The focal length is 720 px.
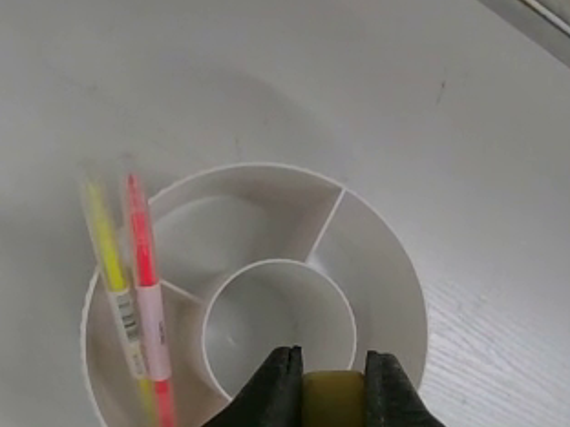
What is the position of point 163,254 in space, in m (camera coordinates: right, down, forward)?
(-0.061, 0.022, 0.376)

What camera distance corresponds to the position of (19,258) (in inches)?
14.72

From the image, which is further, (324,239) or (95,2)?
(95,2)

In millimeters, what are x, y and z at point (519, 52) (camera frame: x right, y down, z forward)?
(151, -104, 458)

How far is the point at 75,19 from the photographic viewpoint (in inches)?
15.67

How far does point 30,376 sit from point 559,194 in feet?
1.084

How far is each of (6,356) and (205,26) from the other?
0.668ft

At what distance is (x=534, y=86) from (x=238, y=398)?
0.400m

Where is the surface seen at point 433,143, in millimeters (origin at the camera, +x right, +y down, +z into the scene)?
(91, -43, 435)

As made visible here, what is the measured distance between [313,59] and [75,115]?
13.5 cm

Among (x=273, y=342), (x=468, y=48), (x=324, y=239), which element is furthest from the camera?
(x=468, y=48)

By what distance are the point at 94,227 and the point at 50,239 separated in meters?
0.113

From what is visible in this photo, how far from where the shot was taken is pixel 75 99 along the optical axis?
392mm

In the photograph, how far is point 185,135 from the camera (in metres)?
0.402

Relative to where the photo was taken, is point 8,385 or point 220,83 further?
point 220,83

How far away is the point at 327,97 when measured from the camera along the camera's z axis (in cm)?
42.4

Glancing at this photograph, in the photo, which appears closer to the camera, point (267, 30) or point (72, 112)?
point (72, 112)

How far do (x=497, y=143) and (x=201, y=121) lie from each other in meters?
0.183

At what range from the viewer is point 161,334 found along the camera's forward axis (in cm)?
29.7

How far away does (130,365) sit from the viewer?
1.013ft

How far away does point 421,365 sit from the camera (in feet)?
1.032

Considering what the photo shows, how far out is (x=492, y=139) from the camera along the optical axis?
0.445 meters

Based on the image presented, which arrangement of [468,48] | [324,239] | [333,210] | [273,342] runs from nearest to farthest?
1. [333,210]
2. [324,239]
3. [273,342]
4. [468,48]
